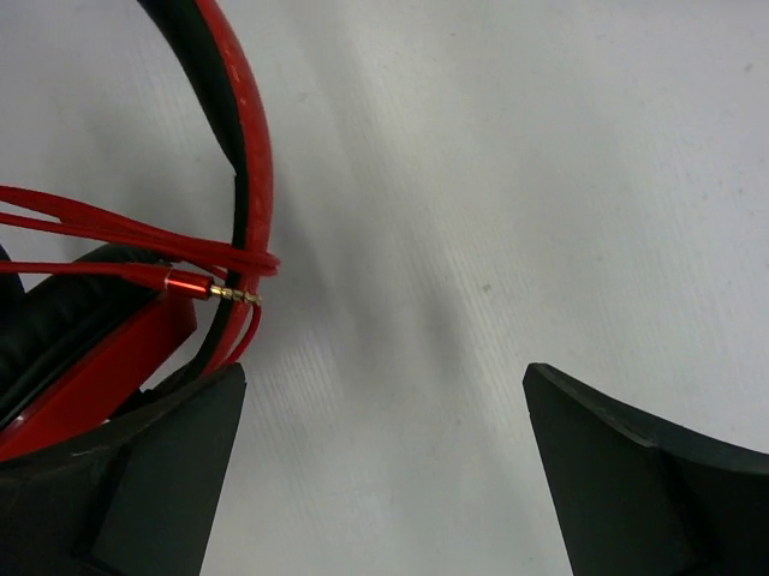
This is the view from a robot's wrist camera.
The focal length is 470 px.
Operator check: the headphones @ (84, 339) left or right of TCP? left
